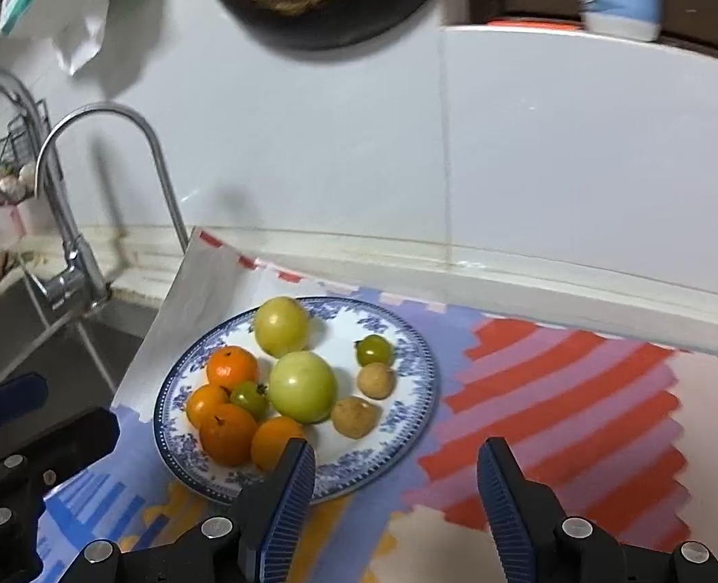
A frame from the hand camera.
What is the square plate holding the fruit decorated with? The plate is actually round, and it has a blue floral pattern on white.
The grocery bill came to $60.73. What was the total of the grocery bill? The grocery bill came to $60.73.
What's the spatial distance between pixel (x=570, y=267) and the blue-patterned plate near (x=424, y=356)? I'd say 14.4 cm.
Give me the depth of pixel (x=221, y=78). It's about 36.7 cm away.
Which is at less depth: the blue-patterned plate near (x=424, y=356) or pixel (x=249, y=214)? The blue-patterned plate near (x=424, y=356) is closer.
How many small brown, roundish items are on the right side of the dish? Two.
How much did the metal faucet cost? Can't tell from the photo.
